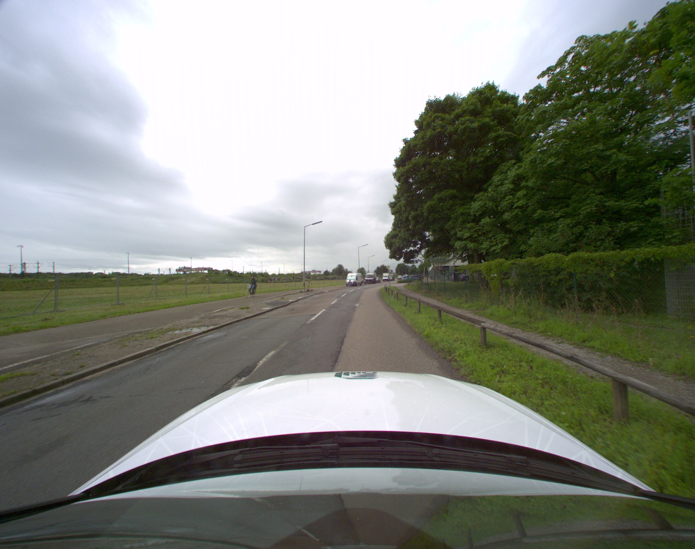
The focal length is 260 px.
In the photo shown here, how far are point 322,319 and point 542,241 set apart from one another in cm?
881

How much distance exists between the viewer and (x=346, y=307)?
42.3 feet

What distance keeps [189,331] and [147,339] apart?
1287 millimetres

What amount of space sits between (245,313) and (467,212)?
13.5 meters

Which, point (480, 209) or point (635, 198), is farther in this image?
point (480, 209)

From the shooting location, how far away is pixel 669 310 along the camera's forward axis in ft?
27.4

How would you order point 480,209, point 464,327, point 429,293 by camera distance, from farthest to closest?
point 429,293, point 480,209, point 464,327

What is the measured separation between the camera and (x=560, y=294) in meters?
9.71

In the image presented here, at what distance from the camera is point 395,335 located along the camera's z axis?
21.4 ft

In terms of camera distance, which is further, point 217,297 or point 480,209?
point 217,297

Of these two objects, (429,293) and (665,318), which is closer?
(665,318)

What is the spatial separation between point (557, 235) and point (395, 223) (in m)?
12.2

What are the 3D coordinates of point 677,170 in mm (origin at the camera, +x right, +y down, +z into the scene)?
(6695, -2091, 5352)

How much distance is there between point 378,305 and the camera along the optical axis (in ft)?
44.6

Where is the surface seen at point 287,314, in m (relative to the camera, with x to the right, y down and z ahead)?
(-3.06, 1.90, 12.20)

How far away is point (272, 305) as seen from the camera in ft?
55.0

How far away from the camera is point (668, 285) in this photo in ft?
27.2

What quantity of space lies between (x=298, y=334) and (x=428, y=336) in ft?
11.1

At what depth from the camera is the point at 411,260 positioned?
25492mm

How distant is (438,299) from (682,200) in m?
9.56

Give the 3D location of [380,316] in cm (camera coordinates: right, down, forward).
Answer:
(104, 161, 981)

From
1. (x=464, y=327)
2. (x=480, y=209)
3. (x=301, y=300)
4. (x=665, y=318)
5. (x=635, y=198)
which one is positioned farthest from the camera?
(x=301, y=300)

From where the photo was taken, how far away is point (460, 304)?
11.5 meters
